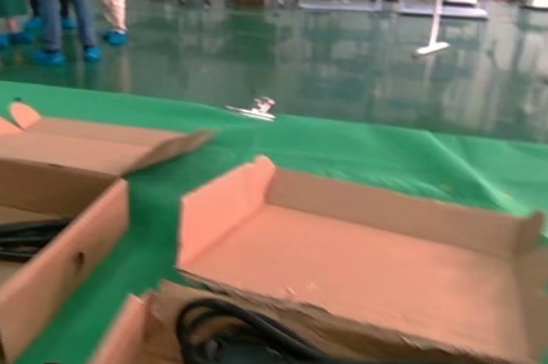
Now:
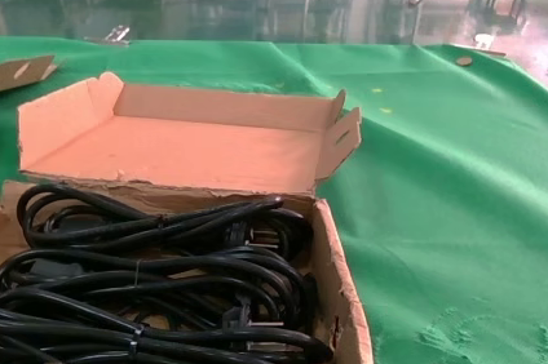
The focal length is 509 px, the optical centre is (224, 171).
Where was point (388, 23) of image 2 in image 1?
[513, 97]
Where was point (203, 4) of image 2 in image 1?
[317, 63]
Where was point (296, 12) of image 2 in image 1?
[415, 79]
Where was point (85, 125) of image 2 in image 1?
[239, 216]
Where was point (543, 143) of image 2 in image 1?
out of view
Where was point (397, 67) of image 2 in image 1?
out of view
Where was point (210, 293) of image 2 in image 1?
out of view
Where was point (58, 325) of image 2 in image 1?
out of view
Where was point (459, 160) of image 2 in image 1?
out of view
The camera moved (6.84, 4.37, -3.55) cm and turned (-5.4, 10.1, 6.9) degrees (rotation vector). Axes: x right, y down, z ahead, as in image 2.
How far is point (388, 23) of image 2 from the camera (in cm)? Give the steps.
Match in image 1: (513, 97)
Lens distortion: small
Without the rotation = (513, 97) rotated by (5.4, -10.1, -6.9) degrees = (396, 28)
Parallax in x = 396 - 388 = 8 px, too small to triangulate
Estimated depth ≈ 293.4 cm
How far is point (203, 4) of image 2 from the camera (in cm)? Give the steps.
Match in image 1: (317, 63)
Lens distortion: small
Without the rotation = (317, 63) rotated by (5.4, -10.1, -6.9) degrees = (211, 8)
Parallax in x = 211 - 203 = 8 px, too small to triangulate
Estimated depth ≈ 335.2 cm
